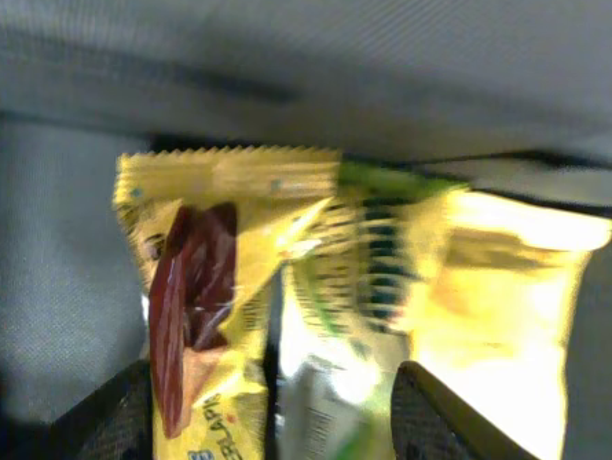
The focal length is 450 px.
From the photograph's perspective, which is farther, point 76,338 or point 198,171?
point 76,338

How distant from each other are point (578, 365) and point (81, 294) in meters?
0.150

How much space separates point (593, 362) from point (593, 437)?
2.1 cm

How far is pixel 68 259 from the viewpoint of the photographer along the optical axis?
0.393 feet

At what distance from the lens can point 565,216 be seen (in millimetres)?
131

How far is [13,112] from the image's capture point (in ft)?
0.343

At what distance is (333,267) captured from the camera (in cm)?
10.8

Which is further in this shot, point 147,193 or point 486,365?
point 486,365

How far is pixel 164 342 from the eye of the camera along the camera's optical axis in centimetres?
8.5

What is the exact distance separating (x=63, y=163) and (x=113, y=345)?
5.3cm

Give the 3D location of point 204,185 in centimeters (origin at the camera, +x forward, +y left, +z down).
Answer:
(9.2, 2.1, -0.9)

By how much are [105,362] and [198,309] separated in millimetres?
59

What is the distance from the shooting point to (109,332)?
0.126m

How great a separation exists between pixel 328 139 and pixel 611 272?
0.098 meters

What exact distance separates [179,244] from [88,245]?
0.164 ft

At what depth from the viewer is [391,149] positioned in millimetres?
100

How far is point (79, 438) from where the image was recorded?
0.194ft

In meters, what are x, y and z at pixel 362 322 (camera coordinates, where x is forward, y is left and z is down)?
(0.108, -0.013, 0.022)

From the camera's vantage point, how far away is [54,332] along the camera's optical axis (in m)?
0.121

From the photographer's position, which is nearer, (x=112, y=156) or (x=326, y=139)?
(x=326, y=139)

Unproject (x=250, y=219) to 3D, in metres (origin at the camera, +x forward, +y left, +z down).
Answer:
(0.092, 0.011, -0.002)
